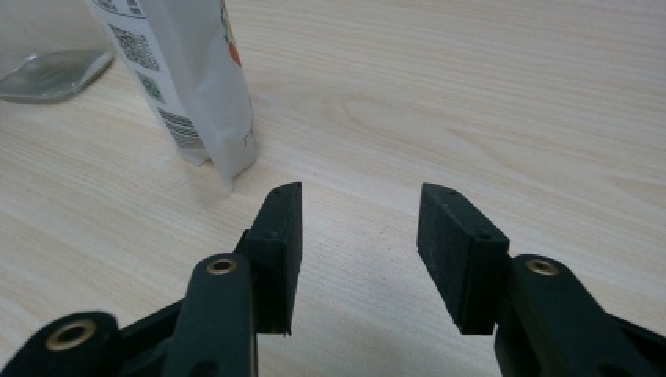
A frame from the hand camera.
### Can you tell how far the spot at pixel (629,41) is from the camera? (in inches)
10.5 inches

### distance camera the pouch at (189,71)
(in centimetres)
12.9 centimetres

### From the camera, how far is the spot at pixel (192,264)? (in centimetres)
15.2 centimetres

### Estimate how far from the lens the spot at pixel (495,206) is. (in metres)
0.169 metres

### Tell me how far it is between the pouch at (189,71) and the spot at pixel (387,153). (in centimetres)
11.0 centimetres

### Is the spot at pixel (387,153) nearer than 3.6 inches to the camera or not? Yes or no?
no

